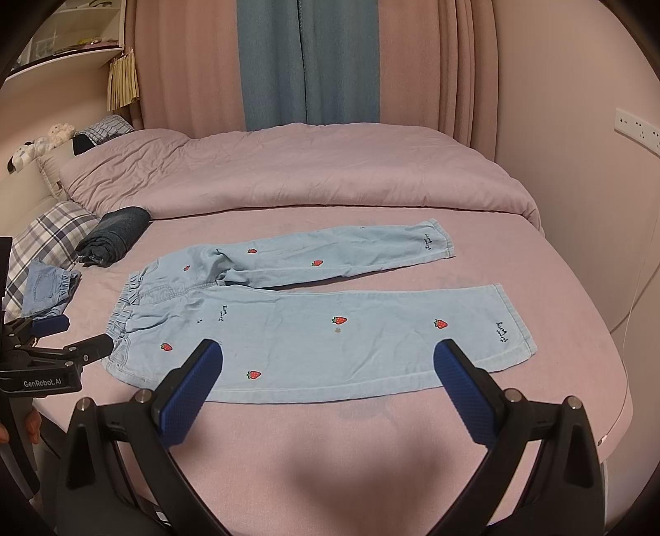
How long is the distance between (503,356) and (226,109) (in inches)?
62.70

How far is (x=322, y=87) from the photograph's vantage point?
105.5cm

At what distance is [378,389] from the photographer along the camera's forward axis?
276mm

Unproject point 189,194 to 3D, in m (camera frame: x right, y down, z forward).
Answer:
(-0.420, -0.224, 0.643)

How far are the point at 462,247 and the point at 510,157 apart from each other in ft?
3.335

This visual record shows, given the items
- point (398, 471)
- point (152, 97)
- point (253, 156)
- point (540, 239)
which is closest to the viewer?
point (398, 471)

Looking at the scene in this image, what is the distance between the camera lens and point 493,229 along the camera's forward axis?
0.530 m

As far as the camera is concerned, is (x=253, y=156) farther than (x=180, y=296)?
Yes

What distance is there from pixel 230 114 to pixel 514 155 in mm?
1569

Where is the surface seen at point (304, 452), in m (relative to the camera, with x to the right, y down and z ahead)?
(-0.029, 0.197, 0.222)

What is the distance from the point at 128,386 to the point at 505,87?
1.808 m

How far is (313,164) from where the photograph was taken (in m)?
0.698

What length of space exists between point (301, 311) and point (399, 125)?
111.4 centimetres

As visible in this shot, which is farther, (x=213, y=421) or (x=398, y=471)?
(x=213, y=421)

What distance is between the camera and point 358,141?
904 mm

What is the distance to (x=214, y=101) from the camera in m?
1.111

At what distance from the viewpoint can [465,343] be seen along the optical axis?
0.311 m

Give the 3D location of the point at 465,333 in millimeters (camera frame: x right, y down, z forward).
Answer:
(194, 91, 324)

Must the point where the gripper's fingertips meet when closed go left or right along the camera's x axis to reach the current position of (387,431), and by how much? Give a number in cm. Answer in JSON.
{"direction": "right", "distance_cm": 6.0}

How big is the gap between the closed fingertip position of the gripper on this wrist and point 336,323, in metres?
0.232

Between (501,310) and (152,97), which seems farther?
(152,97)

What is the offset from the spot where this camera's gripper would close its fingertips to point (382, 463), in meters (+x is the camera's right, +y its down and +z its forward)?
(0.053, 0.167, 0.078)

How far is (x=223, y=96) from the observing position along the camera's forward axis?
1093mm

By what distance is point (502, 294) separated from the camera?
0.369 metres

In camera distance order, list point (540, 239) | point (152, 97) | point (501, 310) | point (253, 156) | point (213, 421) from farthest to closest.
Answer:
point (152, 97), point (253, 156), point (540, 239), point (501, 310), point (213, 421)

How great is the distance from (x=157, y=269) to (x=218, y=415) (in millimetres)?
365

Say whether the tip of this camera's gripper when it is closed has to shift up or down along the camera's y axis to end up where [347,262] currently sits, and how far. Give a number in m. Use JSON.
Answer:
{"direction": "up", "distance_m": 0.051}
